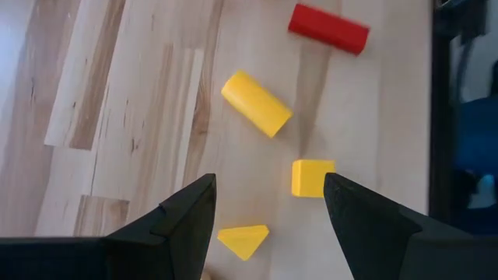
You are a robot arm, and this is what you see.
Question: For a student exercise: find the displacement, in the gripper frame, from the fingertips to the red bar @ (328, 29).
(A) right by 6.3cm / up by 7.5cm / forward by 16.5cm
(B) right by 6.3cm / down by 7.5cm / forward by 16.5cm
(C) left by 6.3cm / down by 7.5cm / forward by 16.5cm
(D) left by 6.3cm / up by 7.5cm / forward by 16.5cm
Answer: (A) right by 6.3cm / up by 7.5cm / forward by 16.5cm

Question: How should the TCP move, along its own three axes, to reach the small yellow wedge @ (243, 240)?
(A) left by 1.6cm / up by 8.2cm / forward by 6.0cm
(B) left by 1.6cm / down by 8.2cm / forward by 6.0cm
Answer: (B) left by 1.6cm / down by 8.2cm / forward by 6.0cm

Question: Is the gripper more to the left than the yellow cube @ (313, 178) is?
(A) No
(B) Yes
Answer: (B) Yes

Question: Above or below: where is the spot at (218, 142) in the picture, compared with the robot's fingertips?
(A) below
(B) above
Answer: (B) above

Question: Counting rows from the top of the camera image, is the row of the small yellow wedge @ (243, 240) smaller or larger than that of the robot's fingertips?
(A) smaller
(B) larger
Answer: (B) larger

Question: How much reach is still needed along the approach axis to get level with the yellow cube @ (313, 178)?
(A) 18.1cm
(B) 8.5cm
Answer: (B) 8.5cm

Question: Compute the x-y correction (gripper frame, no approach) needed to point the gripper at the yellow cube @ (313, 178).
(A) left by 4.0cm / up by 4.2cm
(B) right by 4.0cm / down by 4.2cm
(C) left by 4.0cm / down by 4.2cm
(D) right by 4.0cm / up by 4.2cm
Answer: (B) right by 4.0cm / down by 4.2cm

